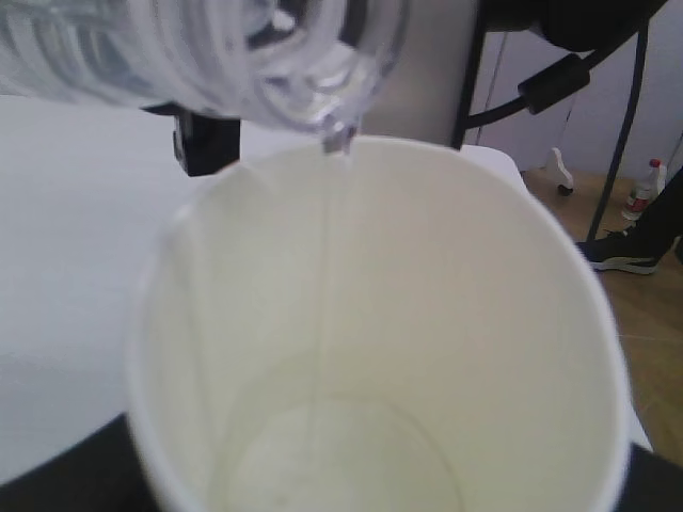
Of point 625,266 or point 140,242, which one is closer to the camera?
point 140,242

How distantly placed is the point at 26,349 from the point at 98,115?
32.2 centimetres

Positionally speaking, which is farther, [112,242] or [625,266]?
[625,266]

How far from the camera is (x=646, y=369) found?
1.446 metres

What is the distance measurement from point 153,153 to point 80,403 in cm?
27.4

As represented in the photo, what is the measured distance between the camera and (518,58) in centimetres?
183.8

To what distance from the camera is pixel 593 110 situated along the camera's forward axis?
2.149 meters

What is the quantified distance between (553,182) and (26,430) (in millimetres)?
2321

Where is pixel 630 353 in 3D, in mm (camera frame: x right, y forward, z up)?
(812, 1492, -324)

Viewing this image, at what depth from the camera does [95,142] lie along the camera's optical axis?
48.3cm

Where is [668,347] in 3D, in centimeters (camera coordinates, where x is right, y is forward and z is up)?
(94.3, 152.7, -31.3)

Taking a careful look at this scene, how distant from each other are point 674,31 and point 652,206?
71.6 centimetres

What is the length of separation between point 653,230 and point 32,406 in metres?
1.969

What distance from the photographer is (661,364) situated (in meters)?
1.467

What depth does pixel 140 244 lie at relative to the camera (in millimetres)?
361

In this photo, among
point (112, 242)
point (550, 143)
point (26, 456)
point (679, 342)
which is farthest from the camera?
point (550, 143)

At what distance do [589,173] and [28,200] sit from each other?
235.9 cm

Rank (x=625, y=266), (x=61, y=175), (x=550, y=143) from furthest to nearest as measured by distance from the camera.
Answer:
(x=550, y=143)
(x=625, y=266)
(x=61, y=175)

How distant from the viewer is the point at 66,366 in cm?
27.2

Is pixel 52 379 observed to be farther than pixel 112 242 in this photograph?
No

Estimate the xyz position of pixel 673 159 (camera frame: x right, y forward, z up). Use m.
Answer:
(1.436, 2.290, 0.342)

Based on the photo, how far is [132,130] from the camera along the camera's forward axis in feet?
1.672

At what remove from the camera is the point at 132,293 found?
31.9 centimetres
